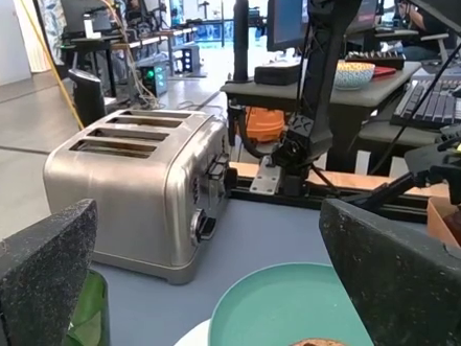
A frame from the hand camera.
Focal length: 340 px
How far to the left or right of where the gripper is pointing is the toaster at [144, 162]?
left: 6.2 cm

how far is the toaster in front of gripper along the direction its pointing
34.7 cm

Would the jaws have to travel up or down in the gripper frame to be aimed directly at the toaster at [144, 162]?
down

